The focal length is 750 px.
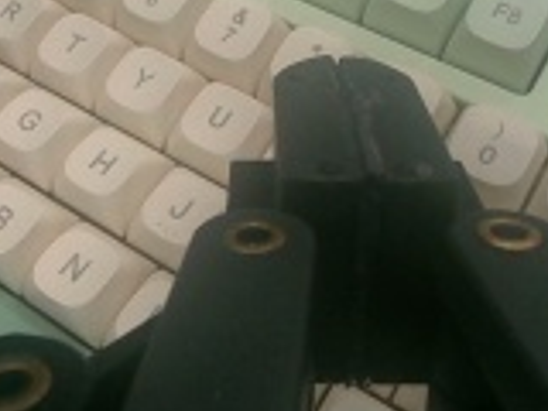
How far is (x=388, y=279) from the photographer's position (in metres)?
0.073

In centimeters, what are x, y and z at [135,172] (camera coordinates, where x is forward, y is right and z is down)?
(14.1, -2.6, -0.6)

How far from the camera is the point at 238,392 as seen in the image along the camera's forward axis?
0.050m

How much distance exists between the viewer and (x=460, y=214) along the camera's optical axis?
0.069 meters

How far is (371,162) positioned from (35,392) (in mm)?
34

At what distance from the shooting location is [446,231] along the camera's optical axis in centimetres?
6.8

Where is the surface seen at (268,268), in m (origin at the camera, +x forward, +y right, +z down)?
(0.062, 0.000, 0.005)

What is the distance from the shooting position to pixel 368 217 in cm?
6.9

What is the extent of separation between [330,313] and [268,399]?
0.087 feet

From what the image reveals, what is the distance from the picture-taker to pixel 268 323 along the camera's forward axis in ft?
0.184

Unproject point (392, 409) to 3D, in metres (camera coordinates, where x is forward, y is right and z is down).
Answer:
(0.122, 0.019, 0.032)

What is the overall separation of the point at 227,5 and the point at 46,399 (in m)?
0.113

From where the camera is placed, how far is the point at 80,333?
0.132 m

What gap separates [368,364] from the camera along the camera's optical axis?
7.9 centimetres

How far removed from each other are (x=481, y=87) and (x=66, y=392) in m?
0.113

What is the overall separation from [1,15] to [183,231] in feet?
0.225

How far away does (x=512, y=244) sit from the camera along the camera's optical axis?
0.065m
